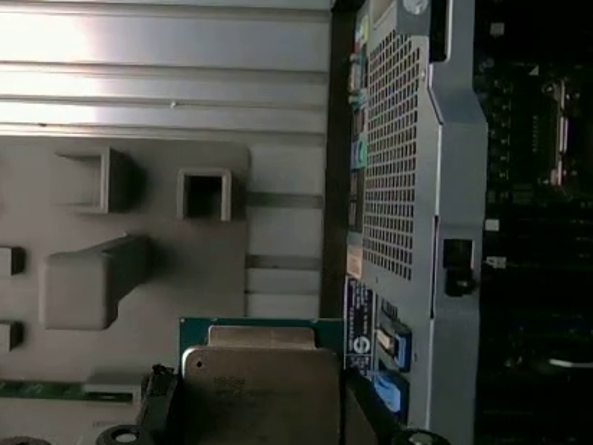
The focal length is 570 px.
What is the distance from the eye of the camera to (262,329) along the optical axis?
16.3 cm

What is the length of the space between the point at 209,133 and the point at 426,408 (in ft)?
0.722

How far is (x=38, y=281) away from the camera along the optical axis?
346mm

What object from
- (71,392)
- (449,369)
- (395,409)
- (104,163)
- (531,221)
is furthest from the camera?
(531,221)

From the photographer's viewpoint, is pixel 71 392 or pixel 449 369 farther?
pixel 71 392

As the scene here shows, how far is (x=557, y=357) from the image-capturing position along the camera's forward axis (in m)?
0.303

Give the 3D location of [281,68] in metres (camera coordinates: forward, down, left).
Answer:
(0.362, -0.098, 0.010)

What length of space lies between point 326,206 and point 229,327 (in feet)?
0.648

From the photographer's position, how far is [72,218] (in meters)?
0.346

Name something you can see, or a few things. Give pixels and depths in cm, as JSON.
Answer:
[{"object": "case wall", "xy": [421, 134], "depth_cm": 22.1}, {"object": "cpu", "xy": [261, 429], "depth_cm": 15.3}]

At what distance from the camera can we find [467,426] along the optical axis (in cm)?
20.7

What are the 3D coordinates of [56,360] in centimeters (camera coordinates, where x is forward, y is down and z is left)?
(35.0, 8.8, 15.2)

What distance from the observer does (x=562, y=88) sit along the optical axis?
1.181 feet

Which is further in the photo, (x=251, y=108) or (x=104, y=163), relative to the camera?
(x=251, y=108)

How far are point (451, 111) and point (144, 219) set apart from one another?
213 millimetres

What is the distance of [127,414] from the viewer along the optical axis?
0.353 meters

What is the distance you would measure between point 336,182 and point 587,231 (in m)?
0.156

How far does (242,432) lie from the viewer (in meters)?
0.153
